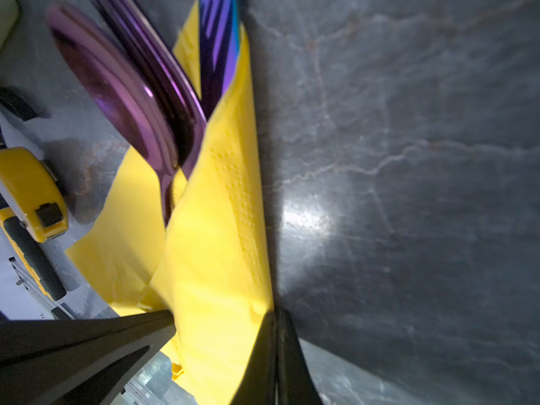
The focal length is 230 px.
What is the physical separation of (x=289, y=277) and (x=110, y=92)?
8.3 centimetres

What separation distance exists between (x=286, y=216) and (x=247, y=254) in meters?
0.02

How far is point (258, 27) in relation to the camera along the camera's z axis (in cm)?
5.7

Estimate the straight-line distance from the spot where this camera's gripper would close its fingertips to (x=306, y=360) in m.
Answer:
0.02

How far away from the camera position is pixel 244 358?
0.356 ft

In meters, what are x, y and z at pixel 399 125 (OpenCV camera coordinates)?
(0.029, -0.016, 0.049)

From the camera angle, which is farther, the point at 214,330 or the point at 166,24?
the point at 214,330

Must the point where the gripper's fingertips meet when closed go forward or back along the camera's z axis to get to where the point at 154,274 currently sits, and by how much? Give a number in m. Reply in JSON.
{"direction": "forward", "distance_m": 0.039}

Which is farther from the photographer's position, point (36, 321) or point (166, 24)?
point (36, 321)

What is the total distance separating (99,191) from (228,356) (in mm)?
120

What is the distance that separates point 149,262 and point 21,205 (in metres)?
0.09

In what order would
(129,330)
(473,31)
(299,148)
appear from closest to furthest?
(473,31), (299,148), (129,330)

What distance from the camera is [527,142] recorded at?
0.04 meters

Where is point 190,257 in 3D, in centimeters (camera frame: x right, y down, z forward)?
(-3.2, 2.1, 9.4)

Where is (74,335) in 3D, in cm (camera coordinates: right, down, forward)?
(-10.1, 6.4, 12.3)

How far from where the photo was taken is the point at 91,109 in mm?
113

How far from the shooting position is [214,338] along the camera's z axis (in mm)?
112

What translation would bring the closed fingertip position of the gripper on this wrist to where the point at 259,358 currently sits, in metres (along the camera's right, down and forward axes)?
(-0.005, -0.004, -0.027)

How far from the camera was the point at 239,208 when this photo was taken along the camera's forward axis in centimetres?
7.3

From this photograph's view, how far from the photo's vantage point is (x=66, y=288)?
1.050 ft

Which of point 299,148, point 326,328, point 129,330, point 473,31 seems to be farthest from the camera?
point 129,330

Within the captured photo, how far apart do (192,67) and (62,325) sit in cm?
14.2

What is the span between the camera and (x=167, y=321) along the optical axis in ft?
0.48

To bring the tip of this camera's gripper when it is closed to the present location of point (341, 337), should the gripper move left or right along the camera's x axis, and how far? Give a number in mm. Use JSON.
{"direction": "right", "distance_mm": 25}

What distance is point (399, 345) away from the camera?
72mm

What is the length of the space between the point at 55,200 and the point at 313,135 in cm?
19.0
